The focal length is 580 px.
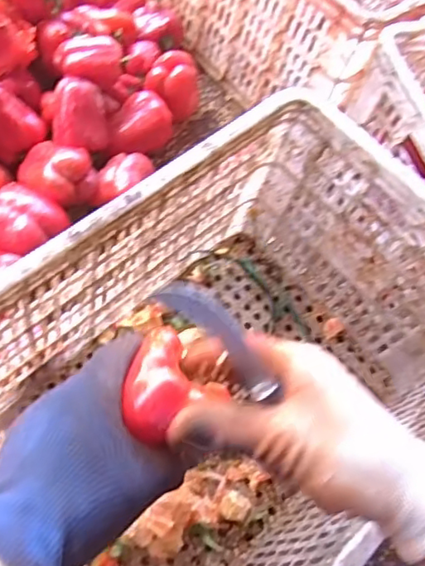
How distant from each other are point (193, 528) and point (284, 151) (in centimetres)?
44.8

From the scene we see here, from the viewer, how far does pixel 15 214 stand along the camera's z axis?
70.9 centimetres

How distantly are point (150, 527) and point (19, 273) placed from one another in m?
0.33

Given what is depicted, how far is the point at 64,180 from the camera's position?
2.394 feet

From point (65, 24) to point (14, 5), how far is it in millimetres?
75

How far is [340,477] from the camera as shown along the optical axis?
319 millimetres

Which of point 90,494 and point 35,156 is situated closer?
point 90,494

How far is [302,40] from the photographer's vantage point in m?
0.81

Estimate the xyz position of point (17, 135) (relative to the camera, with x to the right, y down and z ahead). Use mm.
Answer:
(-272, -206, 792)

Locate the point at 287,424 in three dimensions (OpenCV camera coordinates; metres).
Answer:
(0.040, 0.077, 0.328)

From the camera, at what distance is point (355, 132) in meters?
0.63

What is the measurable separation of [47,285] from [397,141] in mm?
454

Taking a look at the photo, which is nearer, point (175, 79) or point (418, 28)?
point (418, 28)

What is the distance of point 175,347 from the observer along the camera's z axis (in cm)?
38.3

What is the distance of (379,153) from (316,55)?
0.26 meters

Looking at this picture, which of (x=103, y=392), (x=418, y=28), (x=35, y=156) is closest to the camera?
(x=103, y=392)

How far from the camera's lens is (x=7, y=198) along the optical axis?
2.366 ft

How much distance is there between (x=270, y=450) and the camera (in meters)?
0.32

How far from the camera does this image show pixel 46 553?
29.1cm

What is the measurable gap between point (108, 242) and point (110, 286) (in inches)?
4.15

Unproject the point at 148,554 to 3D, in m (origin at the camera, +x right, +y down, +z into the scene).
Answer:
(-0.071, 0.298, 0.651)

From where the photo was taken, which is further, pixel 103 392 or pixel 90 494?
pixel 103 392

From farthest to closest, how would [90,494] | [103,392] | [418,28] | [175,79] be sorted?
[175,79] → [418,28] → [103,392] → [90,494]
